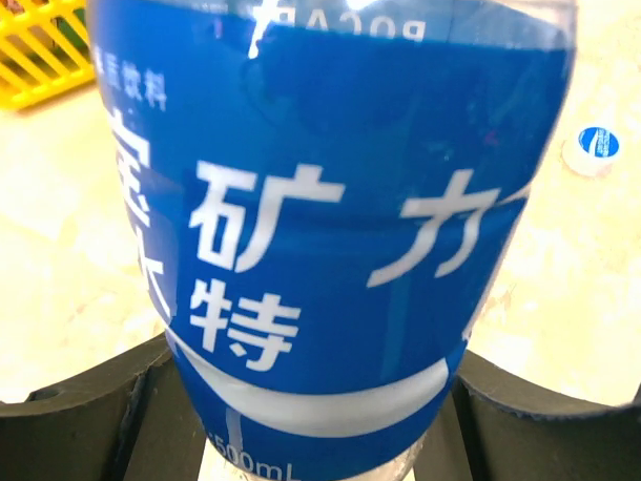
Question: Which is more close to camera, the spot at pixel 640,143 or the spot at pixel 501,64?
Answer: The spot at pixel 501,64.

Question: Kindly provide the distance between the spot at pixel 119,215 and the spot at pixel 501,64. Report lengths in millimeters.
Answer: Approximately 274 millimeters.

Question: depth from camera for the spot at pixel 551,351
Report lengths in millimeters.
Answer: Approximately 217 millimeters.

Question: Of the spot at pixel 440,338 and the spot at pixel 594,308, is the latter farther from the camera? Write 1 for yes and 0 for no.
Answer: 1

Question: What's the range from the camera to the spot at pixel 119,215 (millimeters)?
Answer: Approximately 272 millimeters.

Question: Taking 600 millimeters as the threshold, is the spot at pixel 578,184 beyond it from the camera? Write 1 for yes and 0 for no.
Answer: 0

